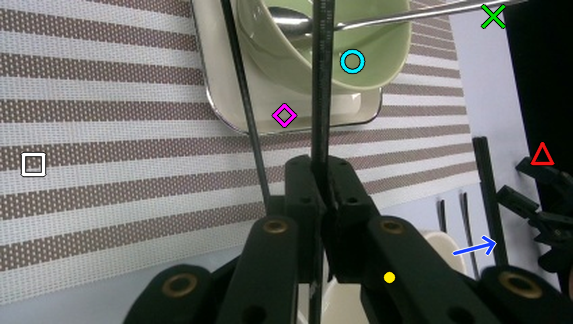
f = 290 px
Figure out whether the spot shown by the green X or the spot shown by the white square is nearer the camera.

the spot shown by the white square

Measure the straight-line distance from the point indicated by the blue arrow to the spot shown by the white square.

0.436 m

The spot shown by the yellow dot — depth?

0.060 m

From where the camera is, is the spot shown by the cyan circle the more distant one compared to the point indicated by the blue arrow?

no

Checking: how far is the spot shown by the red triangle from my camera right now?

0.465 m

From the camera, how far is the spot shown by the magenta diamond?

0.215 m

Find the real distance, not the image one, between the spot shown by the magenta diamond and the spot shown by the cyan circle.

0.068 m

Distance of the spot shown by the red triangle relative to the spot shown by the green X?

0.228 m

